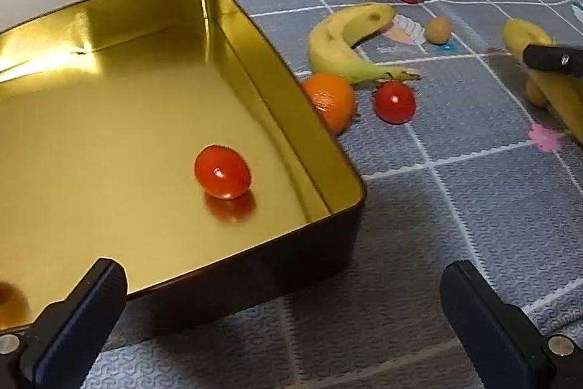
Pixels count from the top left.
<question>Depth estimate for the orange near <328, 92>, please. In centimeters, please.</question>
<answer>22.2</answer>
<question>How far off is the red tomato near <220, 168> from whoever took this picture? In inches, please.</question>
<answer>7.8</answer>
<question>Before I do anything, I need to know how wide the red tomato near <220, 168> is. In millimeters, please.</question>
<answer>32</answer>
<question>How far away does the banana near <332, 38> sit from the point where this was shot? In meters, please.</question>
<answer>0.273</answer>
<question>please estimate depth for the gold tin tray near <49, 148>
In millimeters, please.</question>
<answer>242</answer>
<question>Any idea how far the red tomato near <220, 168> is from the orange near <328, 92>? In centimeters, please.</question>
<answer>7.7</answer>
